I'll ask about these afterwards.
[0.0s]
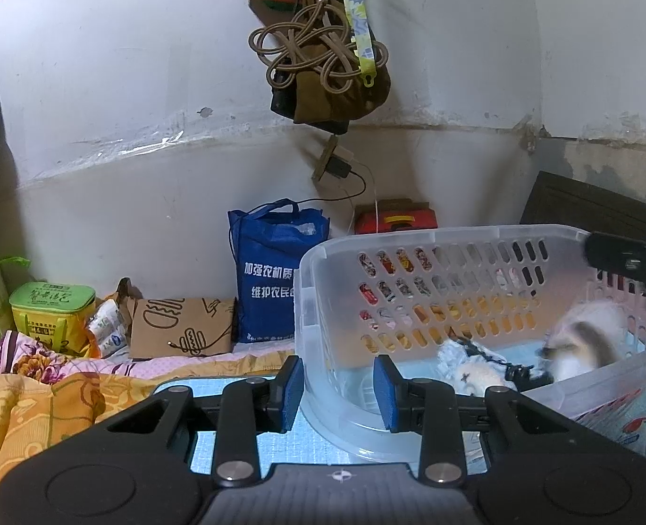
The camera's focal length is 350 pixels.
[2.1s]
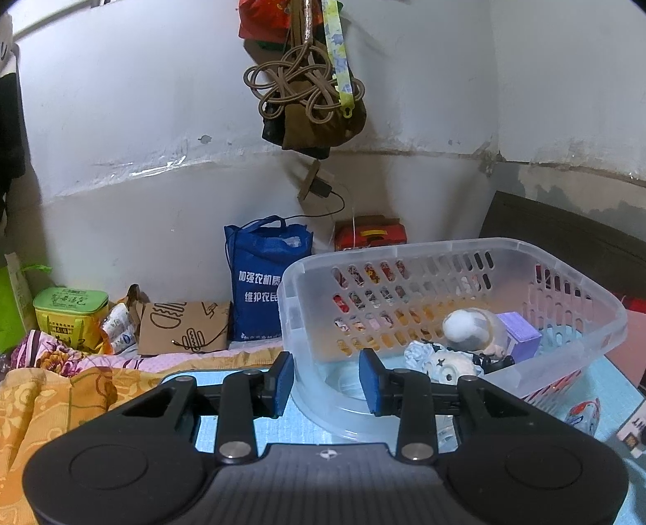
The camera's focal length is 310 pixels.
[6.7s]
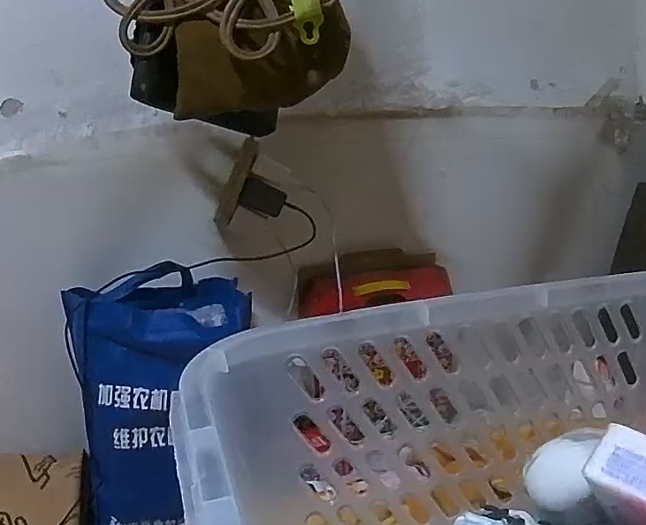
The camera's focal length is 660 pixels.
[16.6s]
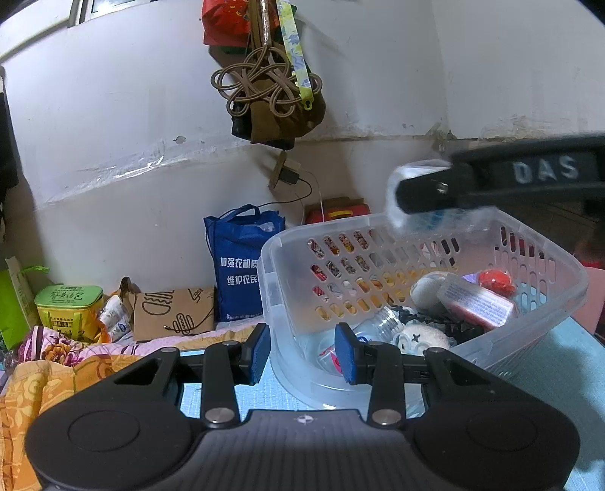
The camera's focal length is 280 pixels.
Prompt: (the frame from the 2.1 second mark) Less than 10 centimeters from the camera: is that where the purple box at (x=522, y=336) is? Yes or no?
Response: no

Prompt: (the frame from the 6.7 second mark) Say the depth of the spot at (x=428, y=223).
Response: roughly 113.4 centimeters

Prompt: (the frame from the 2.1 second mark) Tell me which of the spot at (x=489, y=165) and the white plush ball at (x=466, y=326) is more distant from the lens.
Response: the spot at (x=489, y=165)

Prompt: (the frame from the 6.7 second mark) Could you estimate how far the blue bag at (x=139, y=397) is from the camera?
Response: roughly 83.7 centimeters

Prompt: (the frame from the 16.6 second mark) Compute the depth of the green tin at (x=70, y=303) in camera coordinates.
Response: roughly 69.6 centimeters

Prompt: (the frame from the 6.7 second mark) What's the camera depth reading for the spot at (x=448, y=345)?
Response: roughly 27.2 centimeters

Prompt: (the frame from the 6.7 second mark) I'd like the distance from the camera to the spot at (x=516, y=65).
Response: roughly 114.6 centimeters

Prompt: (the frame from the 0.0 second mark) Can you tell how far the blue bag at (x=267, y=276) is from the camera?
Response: roughly 87.9 centimeters

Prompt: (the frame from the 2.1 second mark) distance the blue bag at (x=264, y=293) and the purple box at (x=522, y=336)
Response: roughly 73.7 centimeters

